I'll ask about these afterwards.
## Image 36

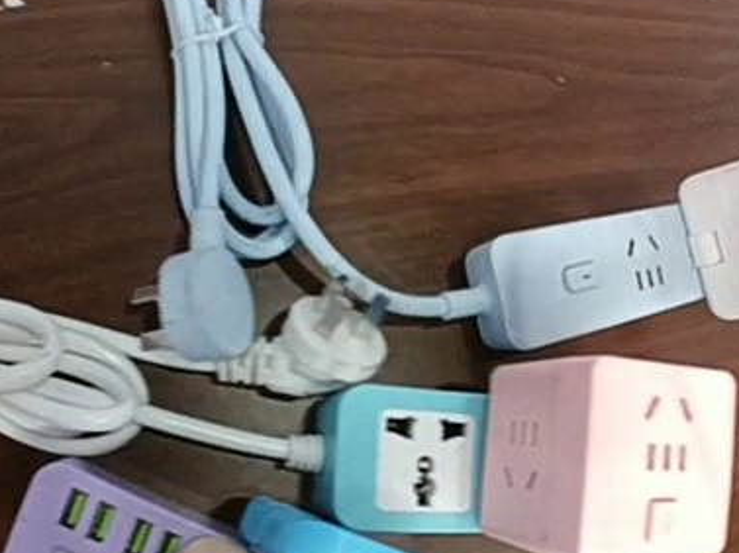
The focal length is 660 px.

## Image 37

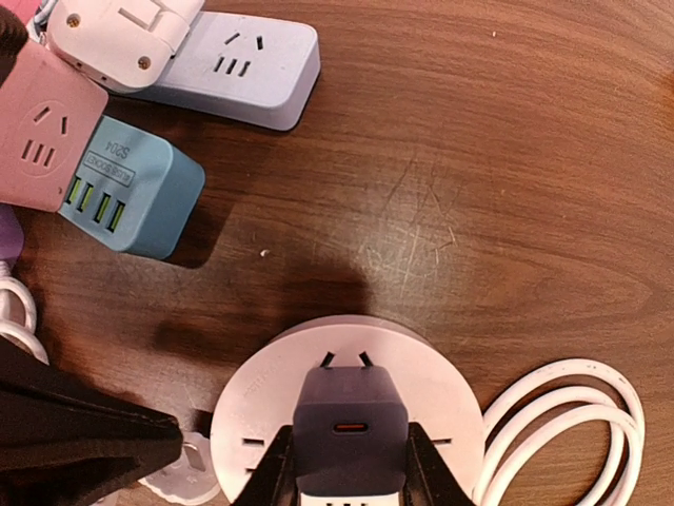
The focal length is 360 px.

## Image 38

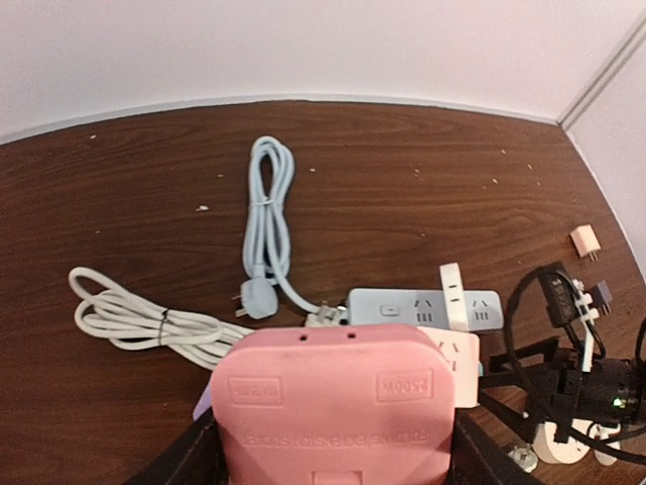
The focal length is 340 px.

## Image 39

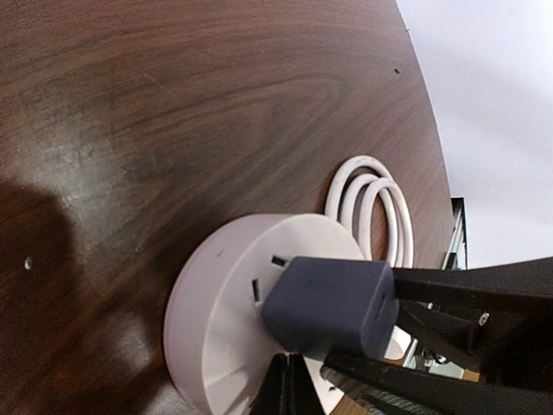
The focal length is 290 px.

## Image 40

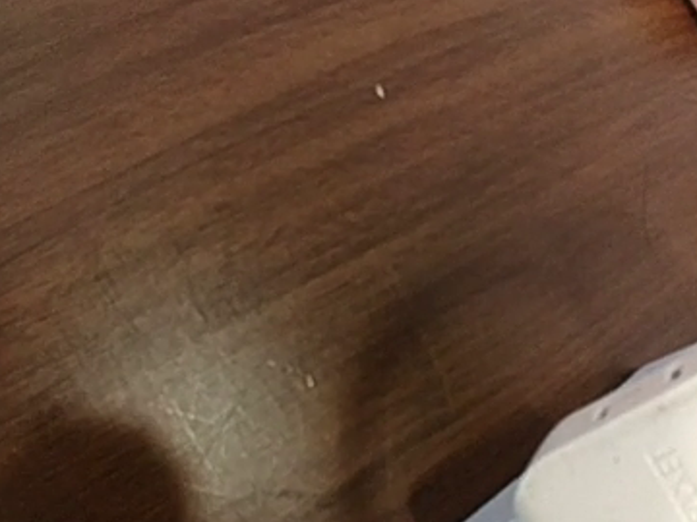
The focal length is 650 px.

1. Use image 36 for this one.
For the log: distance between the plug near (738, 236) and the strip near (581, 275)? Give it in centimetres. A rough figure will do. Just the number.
7
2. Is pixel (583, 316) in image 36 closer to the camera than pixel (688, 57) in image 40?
no
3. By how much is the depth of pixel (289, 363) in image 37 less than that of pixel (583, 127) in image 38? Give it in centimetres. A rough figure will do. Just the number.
50
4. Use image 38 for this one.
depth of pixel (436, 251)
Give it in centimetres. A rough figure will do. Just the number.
39
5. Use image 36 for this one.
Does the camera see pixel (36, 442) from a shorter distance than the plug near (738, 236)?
yes
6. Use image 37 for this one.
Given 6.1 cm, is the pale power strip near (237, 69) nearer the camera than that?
no
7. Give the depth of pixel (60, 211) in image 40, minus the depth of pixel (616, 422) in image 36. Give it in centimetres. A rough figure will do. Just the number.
-4
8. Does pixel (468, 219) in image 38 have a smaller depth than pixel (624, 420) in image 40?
no
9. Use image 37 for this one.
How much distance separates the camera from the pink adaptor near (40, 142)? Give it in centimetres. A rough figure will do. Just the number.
10
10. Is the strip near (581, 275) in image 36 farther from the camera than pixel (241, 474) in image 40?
yes
